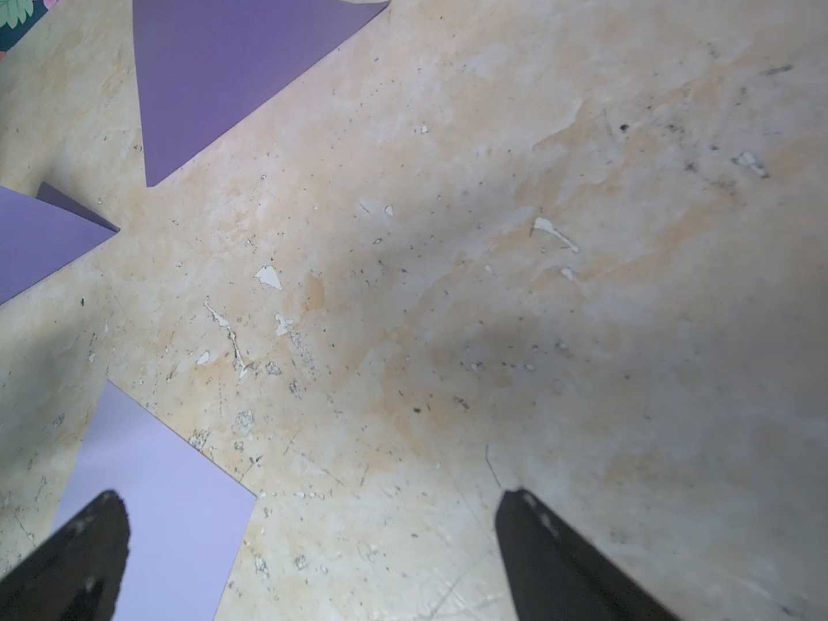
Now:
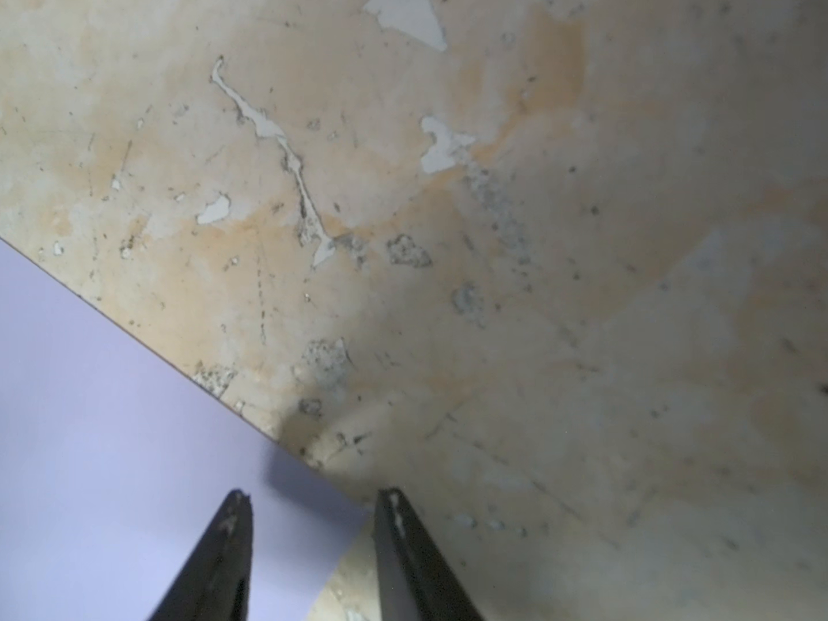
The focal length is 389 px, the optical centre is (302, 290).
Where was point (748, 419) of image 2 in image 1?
[395, 428]
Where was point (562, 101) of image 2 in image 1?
[319, 305]
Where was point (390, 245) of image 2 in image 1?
[266, 366]
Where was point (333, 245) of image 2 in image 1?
[246, 368]
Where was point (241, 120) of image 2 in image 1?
[214, 320]
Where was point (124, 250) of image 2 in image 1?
[167, 379]
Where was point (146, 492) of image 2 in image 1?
[168, 504]
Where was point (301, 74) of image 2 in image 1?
[234, 300]
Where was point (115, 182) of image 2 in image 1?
[166, 349]
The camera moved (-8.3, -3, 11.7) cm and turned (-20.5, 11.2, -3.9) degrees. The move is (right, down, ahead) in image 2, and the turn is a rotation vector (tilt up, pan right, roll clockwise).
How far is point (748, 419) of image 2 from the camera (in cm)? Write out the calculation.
Same point in image 1: (395, 428)
Lens distortion: small, but non-square pixels can throw off triangulation
Estimated depth ~ 7.6 cm
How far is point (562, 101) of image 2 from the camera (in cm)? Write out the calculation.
Same point in image 1: (319, 305)
Lens distortion: small, but non-square pixels can throw off triangulation
Estimated depth ~ 8.1 cm
